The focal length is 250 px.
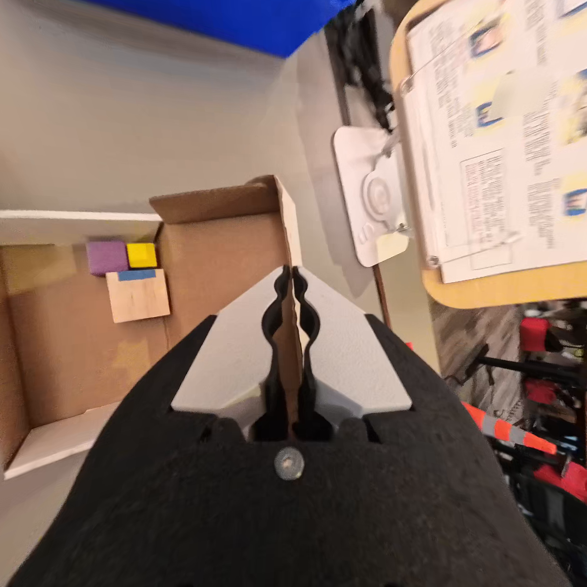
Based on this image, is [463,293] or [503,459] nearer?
[463,293]

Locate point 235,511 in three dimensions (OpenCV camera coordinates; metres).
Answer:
(-0.010, 0.038, 0.043)

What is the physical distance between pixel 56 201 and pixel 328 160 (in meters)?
0.328

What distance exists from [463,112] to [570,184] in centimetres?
13.2

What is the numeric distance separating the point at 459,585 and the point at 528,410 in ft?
17.923

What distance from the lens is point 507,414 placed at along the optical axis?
10.338ft

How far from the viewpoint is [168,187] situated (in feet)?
0.800

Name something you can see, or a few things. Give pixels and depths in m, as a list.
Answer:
- lid (222, 273): 0.183 m
- blue bin (222, 25): 0.254 m
- purple cube (106, 257): 0.192 m

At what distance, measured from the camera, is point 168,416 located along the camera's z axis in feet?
0.202

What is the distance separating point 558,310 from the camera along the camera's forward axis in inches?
137.48

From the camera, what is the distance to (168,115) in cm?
24.4

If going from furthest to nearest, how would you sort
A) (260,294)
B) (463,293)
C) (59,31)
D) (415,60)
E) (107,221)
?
(463,293) > (415,60) > (59,31) > (107,221) > (260,294)

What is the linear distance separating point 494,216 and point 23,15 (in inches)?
18.00

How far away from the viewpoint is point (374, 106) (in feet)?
1.436

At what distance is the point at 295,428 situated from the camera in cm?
15.8

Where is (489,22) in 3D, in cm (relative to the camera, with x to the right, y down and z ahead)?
(18.8, -26.0, 23.6)

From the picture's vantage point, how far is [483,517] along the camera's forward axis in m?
0.043

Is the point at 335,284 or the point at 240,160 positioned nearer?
the point at 240,160
